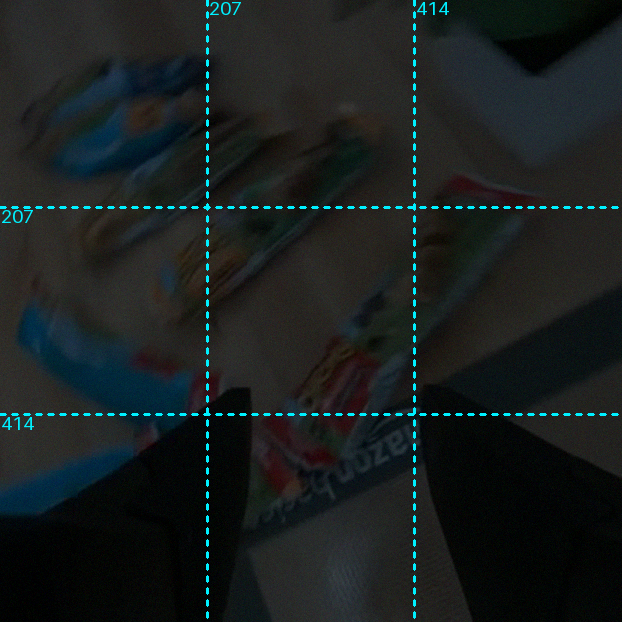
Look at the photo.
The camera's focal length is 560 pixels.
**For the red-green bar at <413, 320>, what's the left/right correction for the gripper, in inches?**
1.4 inches right

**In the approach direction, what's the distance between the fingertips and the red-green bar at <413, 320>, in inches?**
3.9 inches

